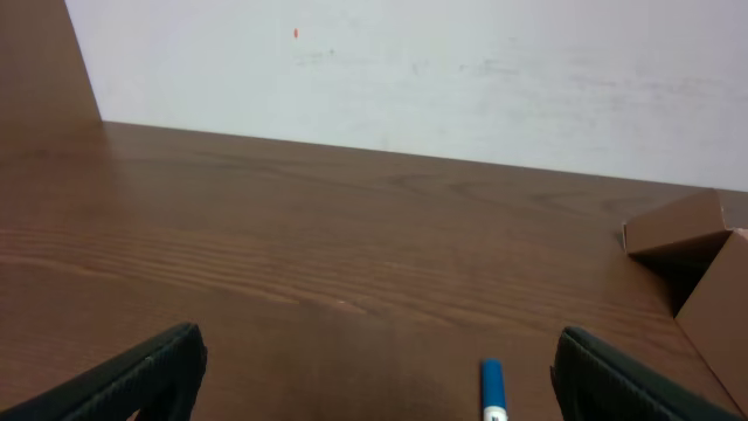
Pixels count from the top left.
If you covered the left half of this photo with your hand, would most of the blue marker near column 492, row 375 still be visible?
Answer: yes
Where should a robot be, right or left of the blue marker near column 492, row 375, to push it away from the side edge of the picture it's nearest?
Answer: right
